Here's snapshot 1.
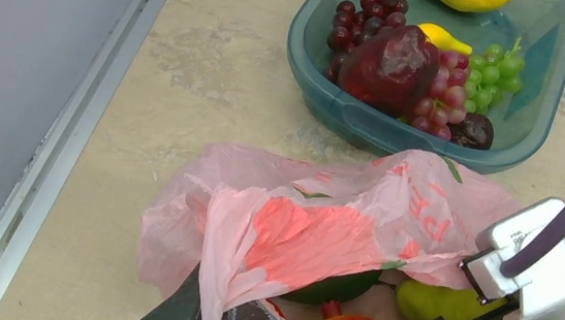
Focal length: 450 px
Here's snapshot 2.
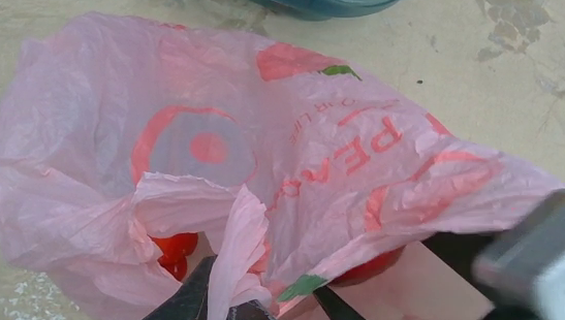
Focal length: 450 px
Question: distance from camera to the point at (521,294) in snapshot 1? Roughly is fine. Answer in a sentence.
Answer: The photo places the point at (521,294) in snapshot 1 at a depth of 199 mm.

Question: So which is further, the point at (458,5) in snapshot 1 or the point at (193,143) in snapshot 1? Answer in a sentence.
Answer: As for the point at (458,5) in snapshot 1 and the point at (193,143) in snapshot 1, the farther away is the point at (458,5) in snapshot 1.

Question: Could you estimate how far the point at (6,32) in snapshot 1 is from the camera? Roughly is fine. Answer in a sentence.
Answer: From where the picture was taken, the point at (6,32) in snapshot 1 is about 378 mm away.

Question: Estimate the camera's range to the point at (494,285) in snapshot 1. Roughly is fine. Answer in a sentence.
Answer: The point at (494,285) in snapshot 1 has a depth from the camera of 195 mm.

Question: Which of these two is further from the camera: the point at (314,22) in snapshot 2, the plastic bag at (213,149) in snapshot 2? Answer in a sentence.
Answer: Comparing the plastic bag at (213,149) in snapshot 2 and the point at (314,22) in snapshot 2, the more distant object is the point at (314,22) in snapshot 2.

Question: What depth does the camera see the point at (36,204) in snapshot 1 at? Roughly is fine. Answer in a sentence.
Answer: Looking through the camera, the point at (36,204) in snapshot 1 is about 400 mm away.

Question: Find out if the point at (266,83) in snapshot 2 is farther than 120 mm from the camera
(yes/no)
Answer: Yes.

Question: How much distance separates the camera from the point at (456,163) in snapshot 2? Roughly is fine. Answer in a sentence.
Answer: The distance between the camera and the point at (456,163) in snapshot 2 comes out to 207 mm.

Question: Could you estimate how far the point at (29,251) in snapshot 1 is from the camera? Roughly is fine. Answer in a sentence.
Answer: The point at (29,251) in snapshot 1 appears at a camera distance of 367 mm.

